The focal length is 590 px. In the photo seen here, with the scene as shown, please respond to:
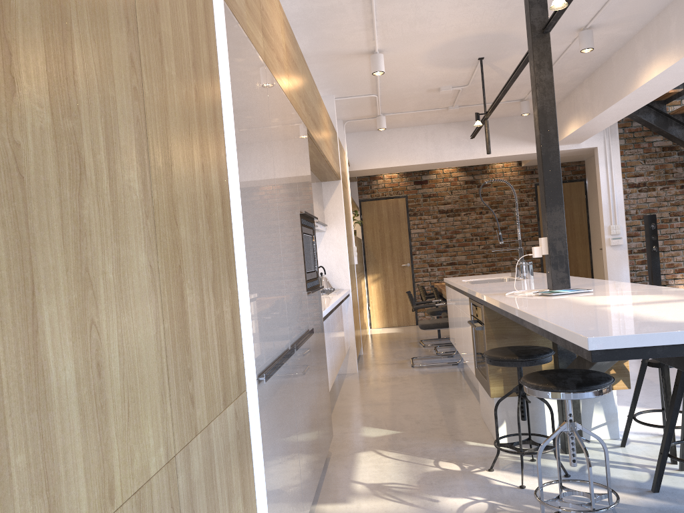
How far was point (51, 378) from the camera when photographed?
74cm

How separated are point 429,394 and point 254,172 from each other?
3.37m

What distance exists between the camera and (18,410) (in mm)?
674

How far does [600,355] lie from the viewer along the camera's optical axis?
1609mm

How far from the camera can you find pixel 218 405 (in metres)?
1.40

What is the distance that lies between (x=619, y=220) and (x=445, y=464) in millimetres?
5652

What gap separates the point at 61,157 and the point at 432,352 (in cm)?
643

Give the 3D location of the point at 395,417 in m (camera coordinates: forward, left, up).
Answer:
(4.31, -0.39, -1.10)

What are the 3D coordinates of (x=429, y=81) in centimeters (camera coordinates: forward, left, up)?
(587, -86, 183)

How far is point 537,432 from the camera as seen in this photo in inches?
137

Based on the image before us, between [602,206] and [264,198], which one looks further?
[602,206]

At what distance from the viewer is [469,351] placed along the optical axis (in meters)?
4.33

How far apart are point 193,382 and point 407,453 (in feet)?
8.23

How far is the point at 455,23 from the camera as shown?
444cm

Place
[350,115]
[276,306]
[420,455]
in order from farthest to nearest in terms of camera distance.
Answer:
[350,115] > [420,455] > [276,306]

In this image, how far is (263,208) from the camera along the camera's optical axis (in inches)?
83.3

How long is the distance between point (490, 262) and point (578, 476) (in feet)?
22.4

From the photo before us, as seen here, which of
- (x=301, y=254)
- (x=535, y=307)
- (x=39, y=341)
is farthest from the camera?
(x=301, y=254)

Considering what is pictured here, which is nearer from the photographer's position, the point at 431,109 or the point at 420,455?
the point at 420,455

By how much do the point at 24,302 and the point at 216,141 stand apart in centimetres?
95

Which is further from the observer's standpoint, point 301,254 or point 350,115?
point 350,115

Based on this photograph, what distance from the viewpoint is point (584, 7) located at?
14.2 ft

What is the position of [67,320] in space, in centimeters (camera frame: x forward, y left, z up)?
(79, 37, -7)
